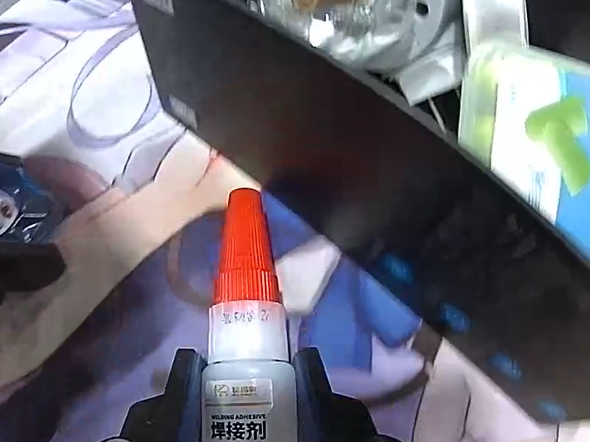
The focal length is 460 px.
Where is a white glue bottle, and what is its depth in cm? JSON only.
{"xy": [251, 409], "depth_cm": 10.6}
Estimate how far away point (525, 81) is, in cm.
9.2
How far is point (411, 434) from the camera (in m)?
0.119
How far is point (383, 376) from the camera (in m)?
0.125
